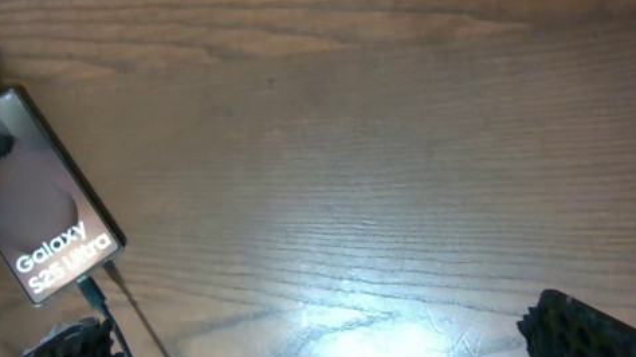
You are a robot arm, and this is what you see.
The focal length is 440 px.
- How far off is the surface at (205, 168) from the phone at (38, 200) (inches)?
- 5.9 inches.
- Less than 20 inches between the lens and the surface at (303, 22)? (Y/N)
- Y.
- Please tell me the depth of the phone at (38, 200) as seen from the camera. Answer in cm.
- 34.5 centimeters.
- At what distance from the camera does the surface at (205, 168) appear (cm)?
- 31.9 centimeters.
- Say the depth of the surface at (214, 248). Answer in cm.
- 32.4 centimeters.
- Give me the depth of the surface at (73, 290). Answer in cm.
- 36.2 centimeters.
